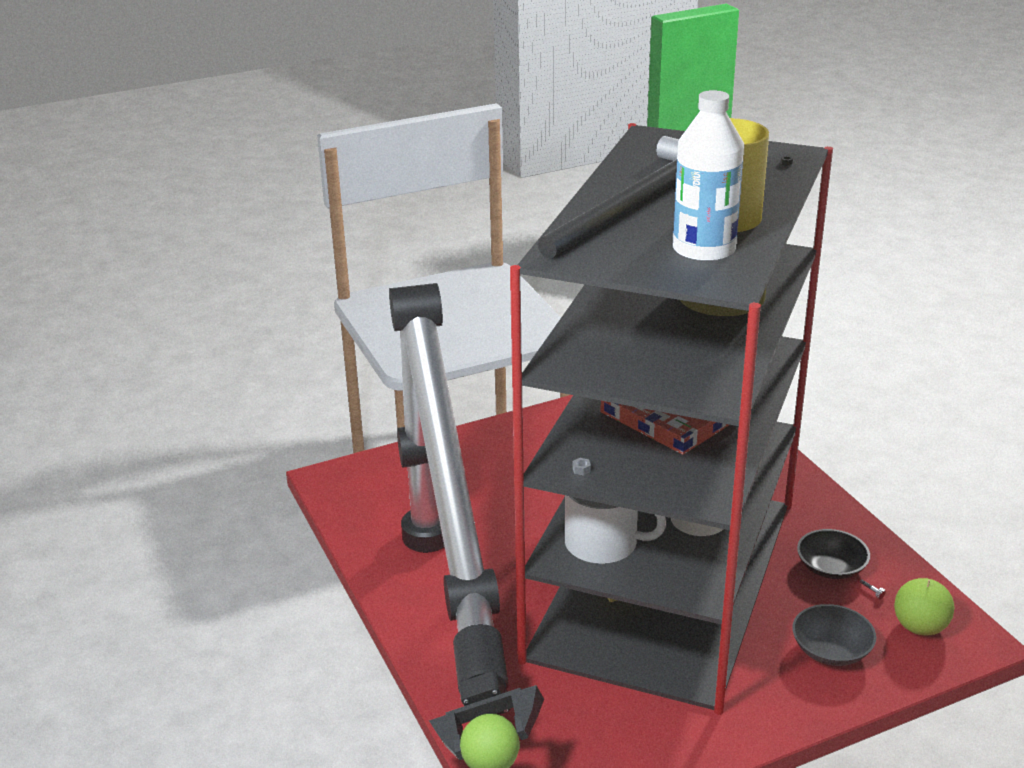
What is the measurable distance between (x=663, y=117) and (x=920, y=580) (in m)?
2.12

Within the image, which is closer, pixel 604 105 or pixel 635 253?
pixel 635 253

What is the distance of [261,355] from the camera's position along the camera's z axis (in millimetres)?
3744

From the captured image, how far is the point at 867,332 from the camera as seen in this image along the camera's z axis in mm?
3793

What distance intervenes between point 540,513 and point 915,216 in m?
2.90

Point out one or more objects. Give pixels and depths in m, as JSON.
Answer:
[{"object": "nut", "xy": [581, 466], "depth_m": 1.550}]

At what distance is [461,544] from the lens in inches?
63.35

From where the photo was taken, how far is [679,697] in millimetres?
1629

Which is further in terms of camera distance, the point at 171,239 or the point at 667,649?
the point at 171,239

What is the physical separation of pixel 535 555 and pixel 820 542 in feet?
1.50

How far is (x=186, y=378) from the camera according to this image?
143.57 inches

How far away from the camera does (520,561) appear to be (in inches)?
63.08

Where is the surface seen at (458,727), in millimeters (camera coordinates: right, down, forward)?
(-59, 379, 1479)

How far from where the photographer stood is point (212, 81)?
5694 millimetres

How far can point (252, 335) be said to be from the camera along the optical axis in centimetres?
384.1

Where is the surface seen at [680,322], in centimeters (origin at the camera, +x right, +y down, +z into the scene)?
(19.8, -7.2, 157.4)

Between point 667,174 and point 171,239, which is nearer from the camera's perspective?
point 667,174

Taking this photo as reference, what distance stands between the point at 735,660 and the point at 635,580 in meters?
0.19
